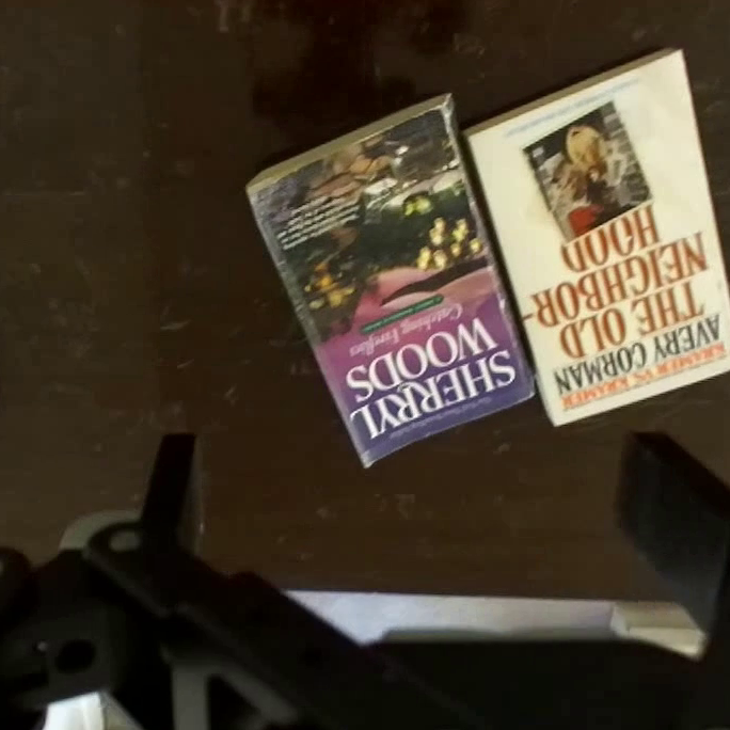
Prompt: Tap the cream book at (587, 158) on its right side, camera view. Does the cream book at (587, 158) end up farther or closer, relative to the purple paperback at (364, 206)?
Response: Closer

Prompt: Which side of the cream book at (587, 158), left or right in the camera view, faces away from the purple paperback at (364, 206)?
Response: Right

